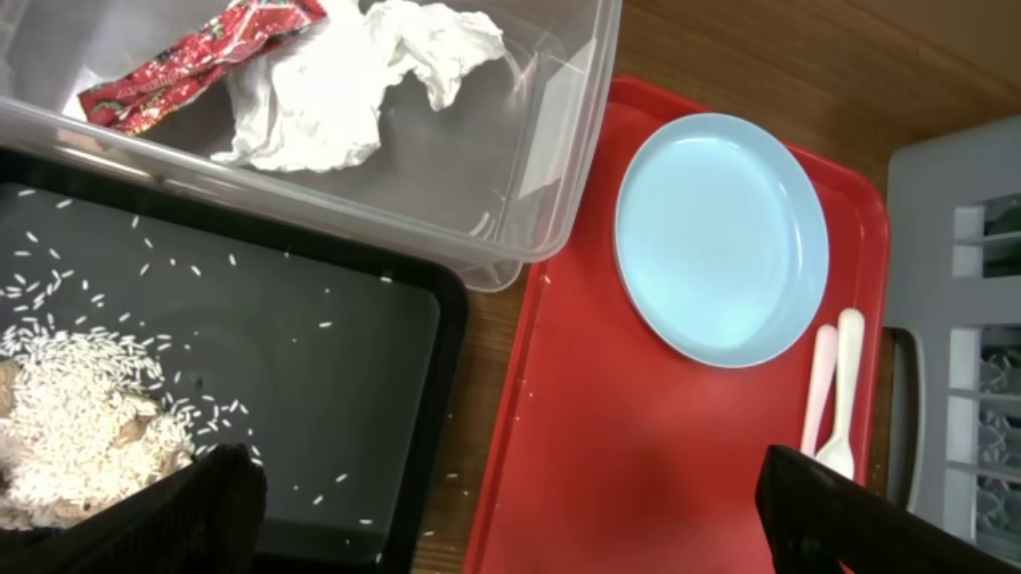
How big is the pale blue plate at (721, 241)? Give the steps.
Physical size ≈ 18.5 cm
Edge pixels: (721, 115), (721, 365)
Apparent size = 365 - 115 = 250 px
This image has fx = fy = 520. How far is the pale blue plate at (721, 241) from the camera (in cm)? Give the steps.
Depth = focal length × physical size / apparent size = 520 × 18.5 / 250 = 38.5 cm
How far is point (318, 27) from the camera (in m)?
0.295
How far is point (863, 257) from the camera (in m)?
0.431
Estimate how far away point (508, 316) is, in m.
0.339
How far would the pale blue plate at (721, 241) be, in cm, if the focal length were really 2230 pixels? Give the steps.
Depth = focal length × physical size / apparent size = 2230 × 18.5 / 250 = 165.0 cm
